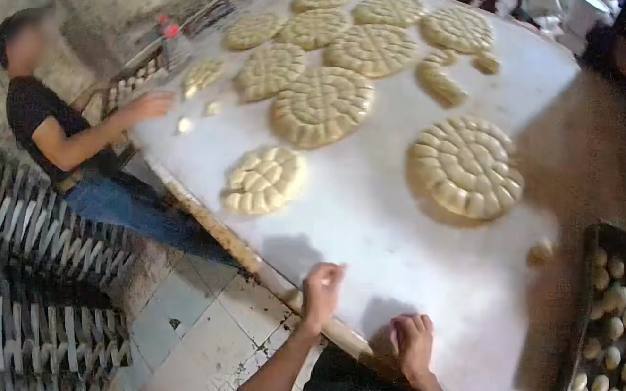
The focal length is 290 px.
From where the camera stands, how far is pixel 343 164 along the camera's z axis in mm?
643

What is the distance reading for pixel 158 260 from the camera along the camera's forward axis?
1.828 m

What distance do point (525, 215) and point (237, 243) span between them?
0.639m

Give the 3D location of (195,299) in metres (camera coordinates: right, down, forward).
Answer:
(-0.752, 0.638, 1.639)

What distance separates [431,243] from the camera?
0.532 m

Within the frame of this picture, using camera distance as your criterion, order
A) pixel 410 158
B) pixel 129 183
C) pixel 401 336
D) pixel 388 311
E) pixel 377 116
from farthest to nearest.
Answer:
pixel 129 183 > pixel 377 116 > pixel 410 158 > pixel 388 311 > pixel 401 336

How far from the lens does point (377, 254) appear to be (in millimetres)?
568

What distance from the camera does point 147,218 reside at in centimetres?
180.3

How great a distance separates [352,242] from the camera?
592 millimetres

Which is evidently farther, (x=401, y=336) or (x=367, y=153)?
(x=367, y=153)

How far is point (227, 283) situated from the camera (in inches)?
63.06

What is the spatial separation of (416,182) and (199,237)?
1.550 m

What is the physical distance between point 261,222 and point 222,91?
51.5 centimetres

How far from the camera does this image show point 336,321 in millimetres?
510

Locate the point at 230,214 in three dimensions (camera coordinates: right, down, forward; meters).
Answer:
(-0.202, 0.043, 0.689)

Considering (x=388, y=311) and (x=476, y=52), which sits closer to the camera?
(x=388, y=311)

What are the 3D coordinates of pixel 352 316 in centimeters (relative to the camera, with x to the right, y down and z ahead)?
(8.0, 24.7, 55.6)

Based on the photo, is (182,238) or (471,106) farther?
(182,238)

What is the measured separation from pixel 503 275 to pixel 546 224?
0.150 meters

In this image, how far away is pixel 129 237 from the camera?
1856 mm

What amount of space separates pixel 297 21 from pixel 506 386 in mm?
1263

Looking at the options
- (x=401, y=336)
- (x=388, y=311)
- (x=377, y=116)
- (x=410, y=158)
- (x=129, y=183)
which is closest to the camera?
(x=401, y=336)

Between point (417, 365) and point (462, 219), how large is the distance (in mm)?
292
